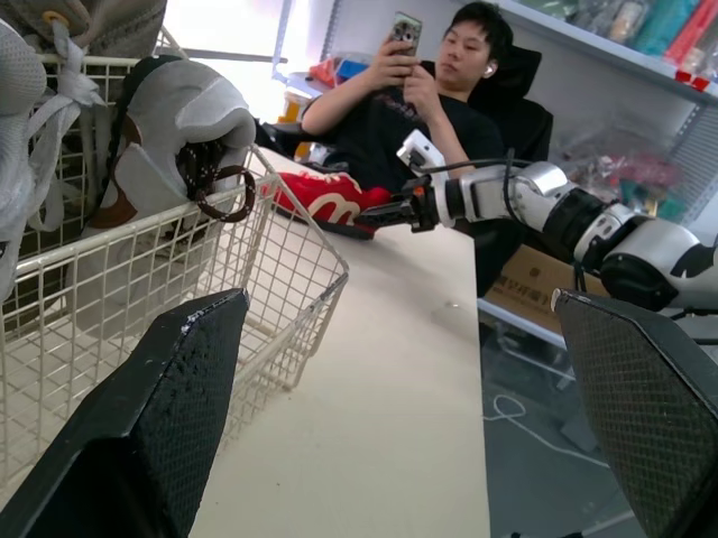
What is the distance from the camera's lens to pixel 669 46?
1308 millimetres

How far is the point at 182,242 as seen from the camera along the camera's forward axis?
0.735 feet

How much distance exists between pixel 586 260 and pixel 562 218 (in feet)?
0.159

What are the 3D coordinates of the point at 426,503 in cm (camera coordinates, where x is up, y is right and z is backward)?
(-15.1, 4.2, -28.1)

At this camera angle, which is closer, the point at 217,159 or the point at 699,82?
the point at 217,159

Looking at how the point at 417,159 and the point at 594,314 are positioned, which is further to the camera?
the point at 417,159

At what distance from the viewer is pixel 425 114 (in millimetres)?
1010

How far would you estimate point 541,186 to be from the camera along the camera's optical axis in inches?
17.70

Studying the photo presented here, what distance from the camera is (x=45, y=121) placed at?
0.170 meters

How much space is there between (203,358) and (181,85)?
16.3 centimetres

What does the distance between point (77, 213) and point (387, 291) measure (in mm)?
319

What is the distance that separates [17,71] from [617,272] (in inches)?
17.31

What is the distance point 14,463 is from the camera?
0.207m

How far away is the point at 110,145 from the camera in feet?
0.682

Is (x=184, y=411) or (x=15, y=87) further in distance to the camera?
(x=15, y=87)

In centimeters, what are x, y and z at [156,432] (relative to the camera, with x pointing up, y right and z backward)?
(-2.2, -2.8, -6.0)

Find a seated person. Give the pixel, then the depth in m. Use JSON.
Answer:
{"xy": [448, 79], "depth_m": 1.308}

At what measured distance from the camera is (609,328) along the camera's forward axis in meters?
0.080
